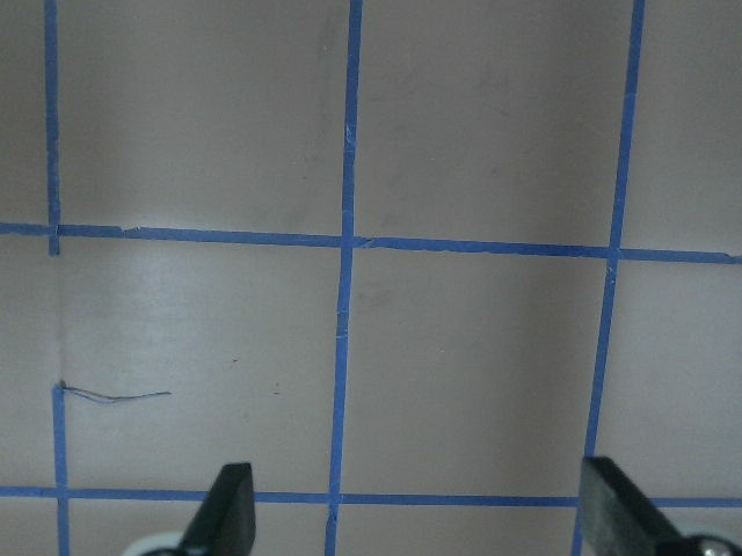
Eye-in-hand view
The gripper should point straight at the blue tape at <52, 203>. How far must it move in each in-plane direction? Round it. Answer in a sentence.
The gripper is lined up with the blue tape at <52, 203> once it moves 0.28 meters left and 0.09 meters up.

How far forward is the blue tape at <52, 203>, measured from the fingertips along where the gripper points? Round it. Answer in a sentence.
Ignoring sideways offset, the blue tape at <52, 203> is ahead of the fingertips along the tool axis by 0.30 meters.

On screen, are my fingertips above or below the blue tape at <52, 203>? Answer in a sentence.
In the photo, the fingertips are below the blue tape at <52, 203>.

